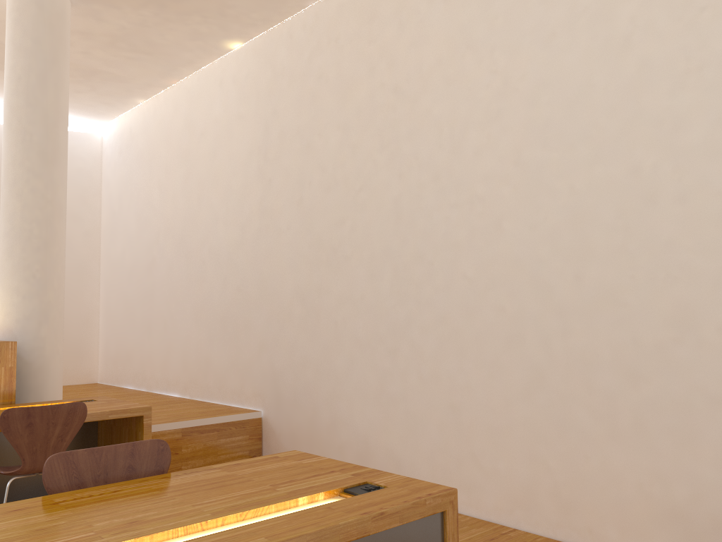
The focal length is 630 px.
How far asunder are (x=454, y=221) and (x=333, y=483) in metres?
2.10

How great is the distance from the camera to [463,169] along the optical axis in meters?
3.56

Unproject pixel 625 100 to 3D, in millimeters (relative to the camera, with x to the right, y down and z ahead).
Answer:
(1214, -781, 2868)

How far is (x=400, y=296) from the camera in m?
3.89

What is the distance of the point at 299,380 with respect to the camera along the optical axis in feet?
15.2

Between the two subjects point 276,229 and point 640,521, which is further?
point 276,229

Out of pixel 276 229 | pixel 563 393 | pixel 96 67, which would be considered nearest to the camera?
pixel 563 393

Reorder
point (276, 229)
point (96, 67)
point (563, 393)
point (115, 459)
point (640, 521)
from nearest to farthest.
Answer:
1. point (115, 459)
2. point (640, 521)
3. point (563, 393)
4. point (276, 229)
5. point (96, 67)

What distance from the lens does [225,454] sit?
15.5 feet

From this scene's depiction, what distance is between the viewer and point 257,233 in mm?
5144

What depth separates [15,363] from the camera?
3846 mm

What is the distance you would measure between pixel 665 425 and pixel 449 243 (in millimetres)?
1472

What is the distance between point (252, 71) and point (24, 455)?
355 centimetres

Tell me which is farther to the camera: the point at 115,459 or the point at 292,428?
the point at 292,428

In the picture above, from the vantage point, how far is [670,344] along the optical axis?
2.68 metres

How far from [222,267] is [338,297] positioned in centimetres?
163

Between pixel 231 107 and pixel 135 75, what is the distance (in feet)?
4.49

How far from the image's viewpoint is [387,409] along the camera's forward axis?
3932 mm

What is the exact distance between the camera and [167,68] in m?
6.03

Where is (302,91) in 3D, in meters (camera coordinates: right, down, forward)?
(-0.44, -1.36, 4.75)

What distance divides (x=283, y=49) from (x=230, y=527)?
423cm

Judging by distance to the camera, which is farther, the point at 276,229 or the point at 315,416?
the point at 276,229

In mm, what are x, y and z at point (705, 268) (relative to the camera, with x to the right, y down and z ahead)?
(1424, -10, 2585)
